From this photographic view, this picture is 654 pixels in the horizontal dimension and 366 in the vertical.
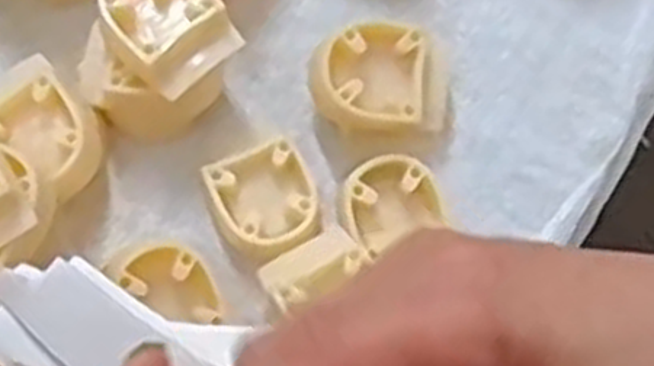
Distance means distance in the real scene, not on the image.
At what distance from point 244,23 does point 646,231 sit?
90.5cm

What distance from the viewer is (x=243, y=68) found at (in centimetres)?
54.7

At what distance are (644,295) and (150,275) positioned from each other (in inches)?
11.25

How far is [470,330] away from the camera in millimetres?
222

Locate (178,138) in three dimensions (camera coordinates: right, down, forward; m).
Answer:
(-0.071, -0.021, 0.541)

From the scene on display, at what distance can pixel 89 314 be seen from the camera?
434 mm

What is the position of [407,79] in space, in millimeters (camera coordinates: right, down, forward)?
(37, -47, 521)

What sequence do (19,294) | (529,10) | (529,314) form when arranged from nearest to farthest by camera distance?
(529,314), (19,294), (529,10)

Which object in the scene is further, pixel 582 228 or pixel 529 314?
pixel 582 228

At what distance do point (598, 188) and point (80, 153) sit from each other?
0.246 metres

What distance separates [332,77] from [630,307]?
29.6 centimetres

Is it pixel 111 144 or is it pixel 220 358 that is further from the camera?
pixel 111 144

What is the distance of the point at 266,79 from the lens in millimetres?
549

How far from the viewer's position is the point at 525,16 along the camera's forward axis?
1.853ft

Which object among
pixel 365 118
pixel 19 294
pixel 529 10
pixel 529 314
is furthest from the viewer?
pixel 529 10

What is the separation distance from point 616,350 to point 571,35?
35.6 centimetres

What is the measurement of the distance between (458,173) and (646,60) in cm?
11.0

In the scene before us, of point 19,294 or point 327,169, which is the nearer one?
point 19,294

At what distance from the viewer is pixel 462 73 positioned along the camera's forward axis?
557 mm

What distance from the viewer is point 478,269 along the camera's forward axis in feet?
0.744

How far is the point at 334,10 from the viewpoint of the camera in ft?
1.830

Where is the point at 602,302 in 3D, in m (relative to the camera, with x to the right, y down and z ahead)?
(0.055, 0.024, 0.233)

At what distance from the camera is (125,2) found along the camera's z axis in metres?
0.495
